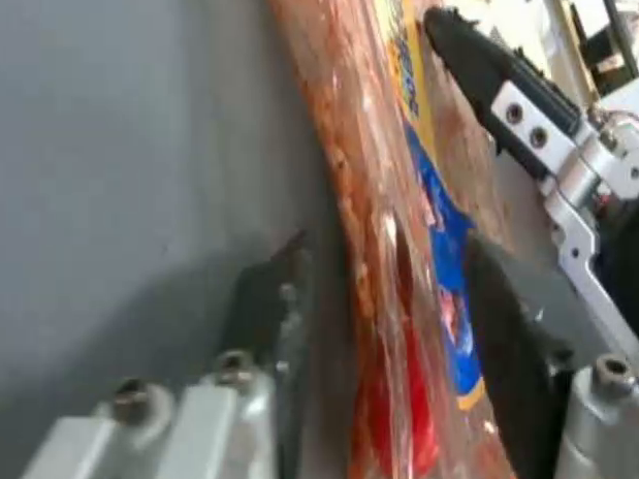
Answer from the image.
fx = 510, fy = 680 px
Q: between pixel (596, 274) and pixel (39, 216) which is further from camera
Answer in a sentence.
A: It's pixel (596, 274).
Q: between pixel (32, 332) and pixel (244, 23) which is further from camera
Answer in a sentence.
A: It's pixel (244, 23).
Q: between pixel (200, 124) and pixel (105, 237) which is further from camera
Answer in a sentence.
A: It's pixel (200, 124).
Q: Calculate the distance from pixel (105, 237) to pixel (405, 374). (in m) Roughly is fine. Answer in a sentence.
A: My estimate is 0.07m.
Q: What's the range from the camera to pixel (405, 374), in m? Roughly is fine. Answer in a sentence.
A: The camera is 0.12m from pixel (405, 374).
